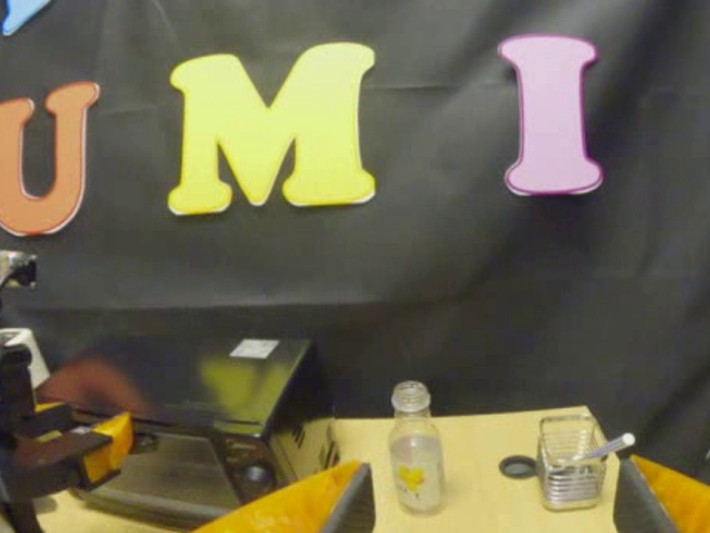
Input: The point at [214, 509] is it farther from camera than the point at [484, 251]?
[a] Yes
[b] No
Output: b
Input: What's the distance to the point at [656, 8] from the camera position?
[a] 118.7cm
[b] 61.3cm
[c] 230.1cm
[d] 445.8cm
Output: b
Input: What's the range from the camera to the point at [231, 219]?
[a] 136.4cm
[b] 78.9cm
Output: b
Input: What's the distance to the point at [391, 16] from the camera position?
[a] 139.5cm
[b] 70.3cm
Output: b
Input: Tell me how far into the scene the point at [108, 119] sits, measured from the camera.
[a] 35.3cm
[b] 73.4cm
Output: b
